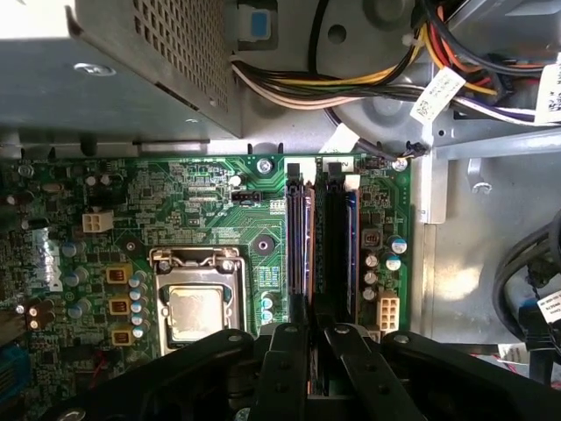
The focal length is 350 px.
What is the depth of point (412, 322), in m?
0.207
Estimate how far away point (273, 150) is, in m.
0.195
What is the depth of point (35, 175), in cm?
19.2
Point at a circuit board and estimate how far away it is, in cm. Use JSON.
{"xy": [110, 241], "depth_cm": 19.5}
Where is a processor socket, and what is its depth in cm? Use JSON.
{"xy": [199, 280], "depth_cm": 19.2}
